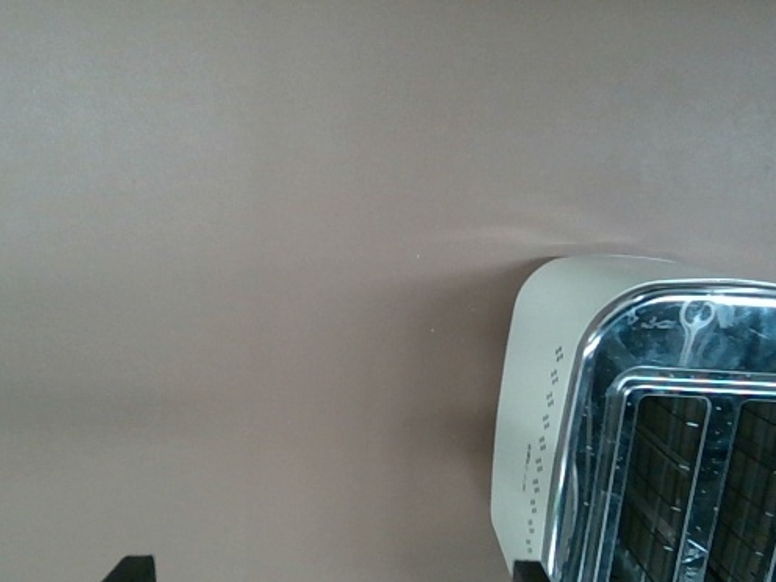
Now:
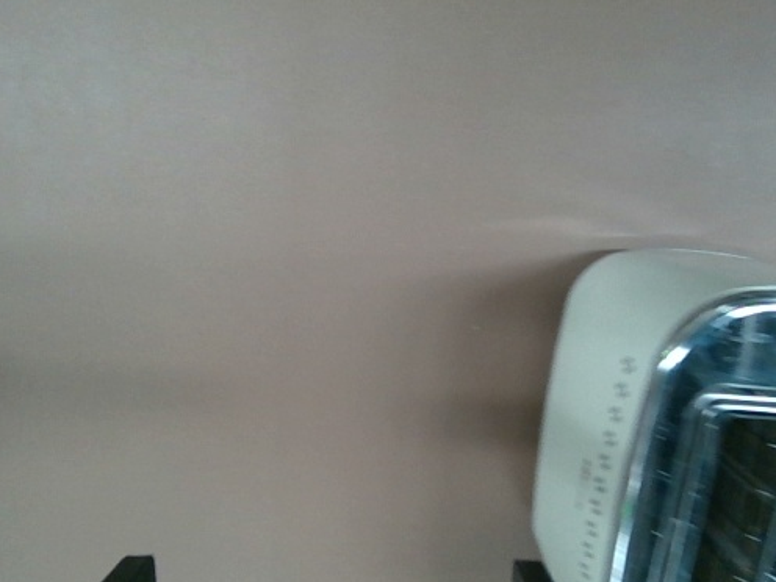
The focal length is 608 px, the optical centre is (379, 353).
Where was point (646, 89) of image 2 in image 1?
[581, 111]
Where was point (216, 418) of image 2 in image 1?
[190, 420]
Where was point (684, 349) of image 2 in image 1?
[602, 335]
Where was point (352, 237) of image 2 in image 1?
[316, 247]
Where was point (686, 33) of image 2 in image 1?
[613, 61]
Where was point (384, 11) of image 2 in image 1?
[341, 42]
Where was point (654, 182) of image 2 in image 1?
[591, 194]
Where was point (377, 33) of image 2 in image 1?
[336, 61]
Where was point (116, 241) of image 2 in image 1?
[94, 253]
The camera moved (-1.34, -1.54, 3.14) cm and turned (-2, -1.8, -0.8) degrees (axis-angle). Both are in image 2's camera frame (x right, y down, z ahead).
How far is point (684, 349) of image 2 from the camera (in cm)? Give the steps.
Same point in image 1: (602, 335)
Lens distortion: small
Corrected for the turn = (602, 335) rotated by (2, 1.8, 0.8) degrees = (625, 317)
Shift in x = 625 − 684 = -59 px
Pixels from centre = 625 − 379 = 246 px
Depth = (focal length × move right − pixels from centre × move ahead) / shift = (608 × (-1.34) − 246 × 3.14) / (-59) = (-814.72 − 772.44) / (-59) = -1587.16 / (-59) = 26.9 cm
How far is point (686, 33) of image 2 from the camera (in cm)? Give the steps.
Same point in image 1: (613, 61)
Lens distortion: small
Corrected for the turn = (613, 61) rotated by (2, 1.8, 0.8) degrees = (644, 34)
Shift in x = 644 − 686 = -42 px
Pixels from centre = 644 − 379 = 265 px
Depth = (focal length × move right − pixels from centre × move ahead) / shift = (608 × (-1.34) − 265 × 3.14) / (-42) = (-814.72 − 832.1) / (-42) = -1646.82 / (-42) = 39.2 cm
